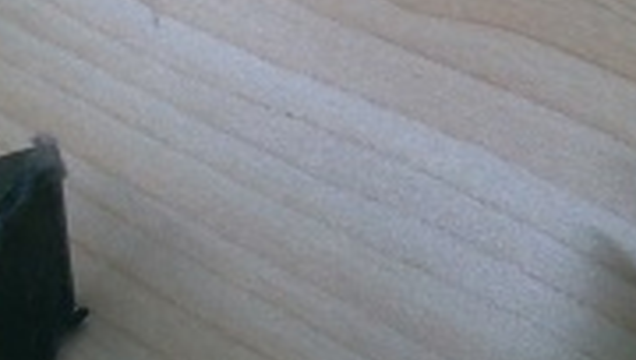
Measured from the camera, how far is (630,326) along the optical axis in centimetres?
10.2

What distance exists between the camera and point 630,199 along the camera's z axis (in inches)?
4.34

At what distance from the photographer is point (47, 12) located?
0.122 meters

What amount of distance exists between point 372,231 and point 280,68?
0.030 m

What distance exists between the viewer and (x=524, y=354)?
100 millimetres

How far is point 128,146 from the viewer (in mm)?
112

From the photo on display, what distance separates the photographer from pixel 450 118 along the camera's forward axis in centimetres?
11.5

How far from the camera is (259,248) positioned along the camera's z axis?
10.5 cm

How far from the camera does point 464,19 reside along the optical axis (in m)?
0.123

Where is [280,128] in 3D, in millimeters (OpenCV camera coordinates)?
(-6, -8, 114)

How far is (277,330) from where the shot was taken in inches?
3.97

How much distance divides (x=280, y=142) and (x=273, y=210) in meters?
0.011

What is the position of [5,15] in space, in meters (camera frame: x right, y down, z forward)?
(-0.051, -0.027, 0.121)

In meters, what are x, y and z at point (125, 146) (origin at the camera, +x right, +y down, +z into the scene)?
(-0.028, -0.005, 0.112)

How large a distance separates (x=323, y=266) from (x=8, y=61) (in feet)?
0.193

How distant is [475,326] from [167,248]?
4.2 centimetres

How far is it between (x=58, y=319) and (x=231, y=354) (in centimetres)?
2.2

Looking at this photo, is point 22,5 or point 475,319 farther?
point 22,5

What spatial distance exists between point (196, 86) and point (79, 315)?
3.8cm
